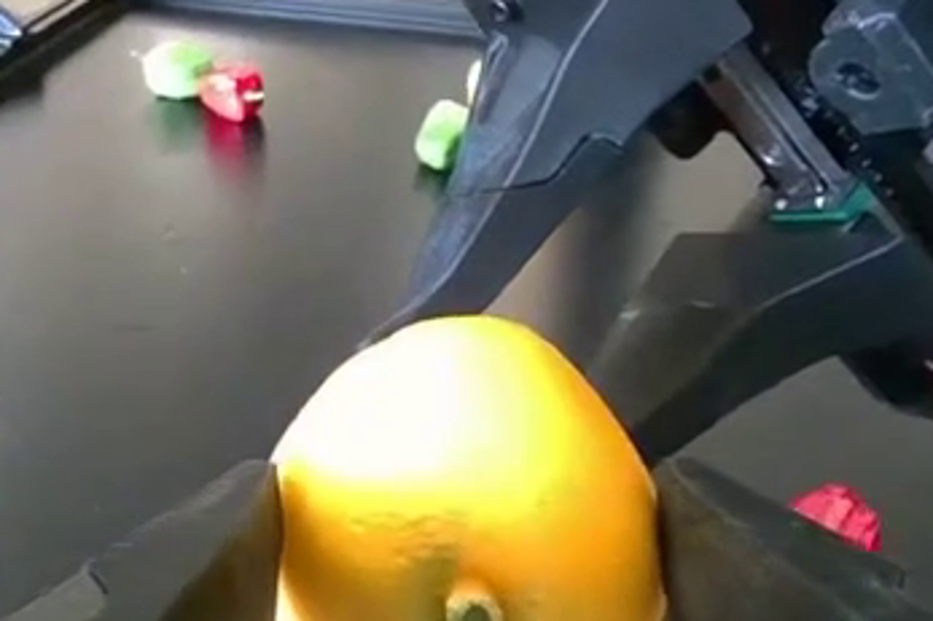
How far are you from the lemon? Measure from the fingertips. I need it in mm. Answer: Looks like 15 millimetres.
